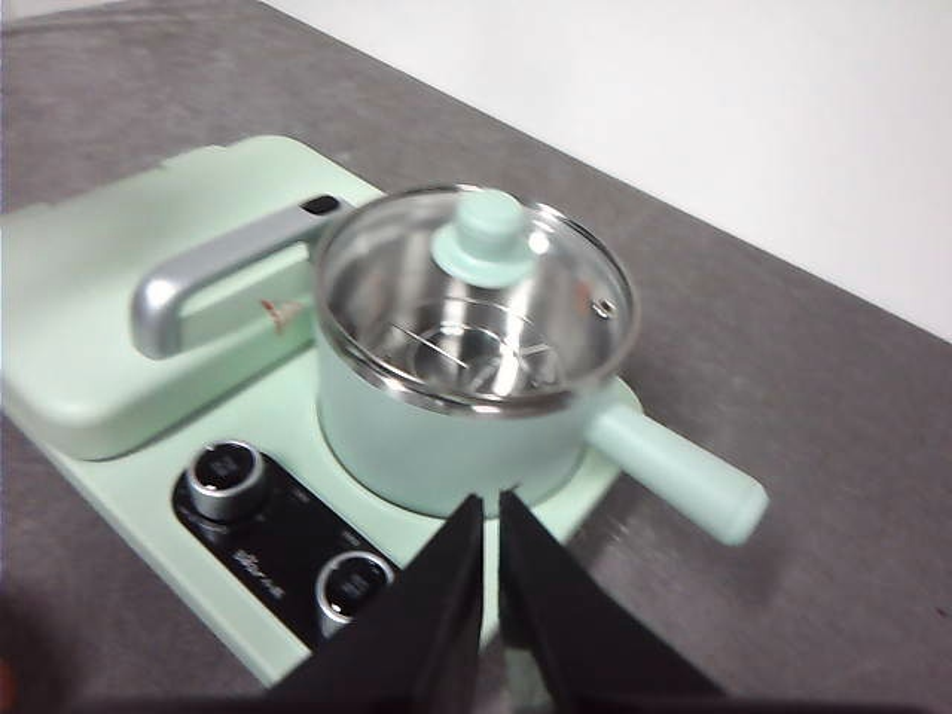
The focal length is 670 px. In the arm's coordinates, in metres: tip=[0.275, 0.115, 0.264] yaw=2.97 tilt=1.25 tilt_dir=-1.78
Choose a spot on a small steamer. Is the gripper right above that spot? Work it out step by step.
Small steamer: pixel (445, 432)
Going straight down, the gripper lands: below the picture
Offset right in the picture ≈ -0.006 m
Offset up in the picture ≈ 0.122 m
Picture right, in the arm's axes = (cos(yaw), sin(yaw)) = (cos(2.97), sin(2.97)) = (-0.985, 0.171)
Picture up, in the arm's axes = (-sin(yaw), cos(yaw)) = (-0.171, -0.985)
Move = offset right · picture right + offset up · picture up = -0.006 · (-0.985, 0.171) + 0.122 · (-0.171, -0.985) = (-0.015, -0.121) m
Goal = tip + move = (0.275, 0.115) + (-0.015, -0.121) = (0.260, -0.006) m
Length of the move = √((-0.015)² + (-0.121)²) = 0.122 m
Lined up (within 0.02 m)? 0.122 ≥ 0.02, so no
